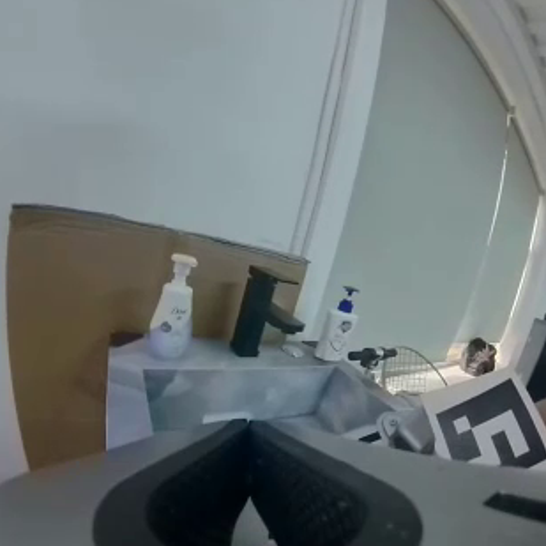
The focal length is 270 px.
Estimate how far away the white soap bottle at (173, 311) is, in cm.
42.4
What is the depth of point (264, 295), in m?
0.482
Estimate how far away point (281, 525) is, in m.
0.079
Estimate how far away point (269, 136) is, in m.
0.529
